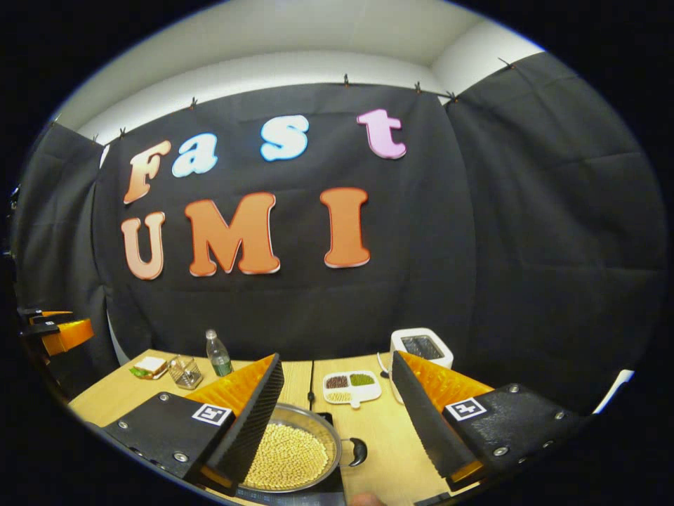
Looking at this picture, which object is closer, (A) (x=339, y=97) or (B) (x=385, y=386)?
(B) (x=385, y=386)

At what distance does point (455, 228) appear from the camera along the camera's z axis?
2.523 ft

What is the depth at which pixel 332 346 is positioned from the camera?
72.5cm

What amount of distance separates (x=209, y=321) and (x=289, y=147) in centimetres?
77.3

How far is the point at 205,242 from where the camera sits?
2.219 ft

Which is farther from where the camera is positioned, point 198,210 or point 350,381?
point 198,210

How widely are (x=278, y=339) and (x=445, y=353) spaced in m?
0.549

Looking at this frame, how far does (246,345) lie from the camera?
697 millimetres

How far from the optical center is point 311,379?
551mm

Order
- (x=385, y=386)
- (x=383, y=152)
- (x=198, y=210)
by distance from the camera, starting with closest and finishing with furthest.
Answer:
1. (x=385, y=386)
2. (x=198, y=210)
3. (x=383, y=152)

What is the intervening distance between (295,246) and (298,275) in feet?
0.349

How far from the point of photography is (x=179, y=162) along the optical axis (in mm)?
653

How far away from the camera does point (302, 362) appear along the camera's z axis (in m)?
0.652

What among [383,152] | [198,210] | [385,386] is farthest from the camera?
[383,152]

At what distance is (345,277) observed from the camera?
0.728 metres

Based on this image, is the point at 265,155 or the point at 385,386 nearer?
the point at 385,386

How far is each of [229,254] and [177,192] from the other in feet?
1.191

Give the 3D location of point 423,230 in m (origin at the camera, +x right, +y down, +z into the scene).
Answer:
(0.312, -0.091, 0.757)

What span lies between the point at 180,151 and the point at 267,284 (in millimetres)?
726

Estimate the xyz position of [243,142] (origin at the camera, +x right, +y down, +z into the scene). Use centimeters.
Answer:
(-34.6, -47.4, 68.8)

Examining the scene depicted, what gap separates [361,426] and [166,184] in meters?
1.082

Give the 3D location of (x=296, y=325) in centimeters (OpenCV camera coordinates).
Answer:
(-13.7, 27.7, 71.3)

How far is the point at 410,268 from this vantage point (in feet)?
2.466
